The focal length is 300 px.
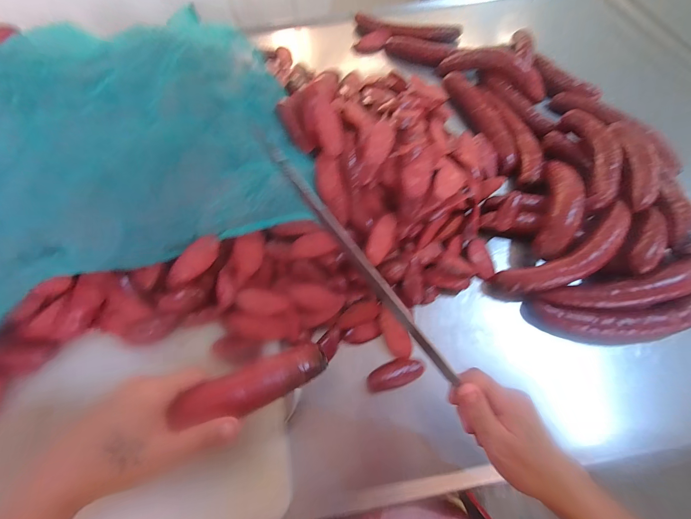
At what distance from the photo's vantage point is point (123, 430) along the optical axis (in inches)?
8.55

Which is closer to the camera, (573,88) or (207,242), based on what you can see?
(207,242)

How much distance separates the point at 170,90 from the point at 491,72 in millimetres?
653

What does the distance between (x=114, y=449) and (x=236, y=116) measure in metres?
0.407

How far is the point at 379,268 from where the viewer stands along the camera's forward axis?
0.452 meters

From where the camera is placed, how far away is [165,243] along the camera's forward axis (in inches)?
16.10

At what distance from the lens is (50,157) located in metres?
0.392

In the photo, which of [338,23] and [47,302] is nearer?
[47,302]

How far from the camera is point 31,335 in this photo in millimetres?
410

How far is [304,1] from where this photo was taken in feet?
5.749

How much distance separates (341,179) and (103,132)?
0.325 meters

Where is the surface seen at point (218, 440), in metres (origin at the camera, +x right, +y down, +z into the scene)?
(-0.100, 0.142, 0.235)

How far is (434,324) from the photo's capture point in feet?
1.500

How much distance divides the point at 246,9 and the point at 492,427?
233.0 centimetres

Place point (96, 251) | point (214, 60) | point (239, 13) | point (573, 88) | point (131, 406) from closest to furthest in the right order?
1. point (131, 406)
2. point (96, 251)
3. point (214, 60)
4. point (573, 88)
5. point (239, 13)

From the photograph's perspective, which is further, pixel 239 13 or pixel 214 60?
pixel 239 13

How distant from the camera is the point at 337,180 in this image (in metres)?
0.425

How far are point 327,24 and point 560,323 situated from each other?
213.3cm

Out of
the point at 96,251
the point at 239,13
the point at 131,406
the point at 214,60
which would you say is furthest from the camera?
the point at 239,13

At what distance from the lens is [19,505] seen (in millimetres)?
199

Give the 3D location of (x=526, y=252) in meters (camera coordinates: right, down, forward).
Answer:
(0.308, -0.012, 0.510)

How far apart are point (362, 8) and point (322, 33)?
11.52 inches

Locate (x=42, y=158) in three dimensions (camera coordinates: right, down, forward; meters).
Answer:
(-0.396, -0.132, 0.391)
